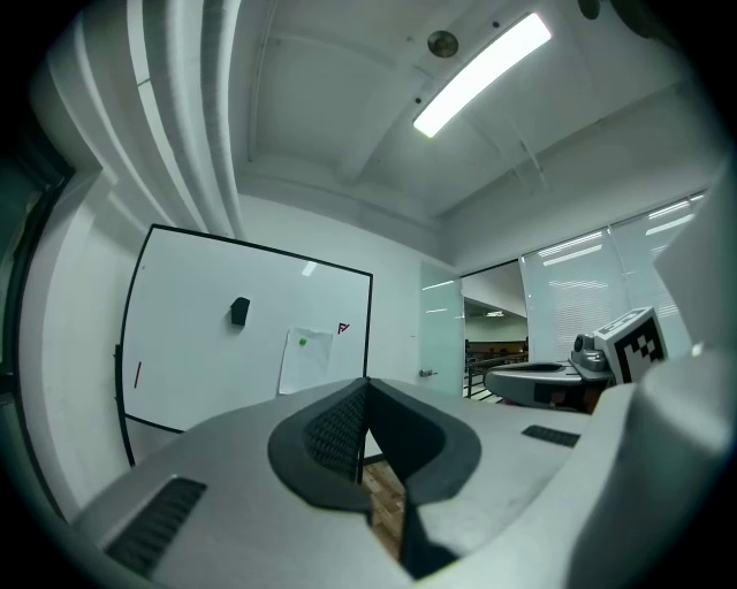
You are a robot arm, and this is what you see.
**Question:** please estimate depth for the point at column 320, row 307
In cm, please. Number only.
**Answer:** 82.8

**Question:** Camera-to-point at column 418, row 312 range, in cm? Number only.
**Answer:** 207.9

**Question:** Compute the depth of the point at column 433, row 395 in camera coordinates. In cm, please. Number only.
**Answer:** 8.3

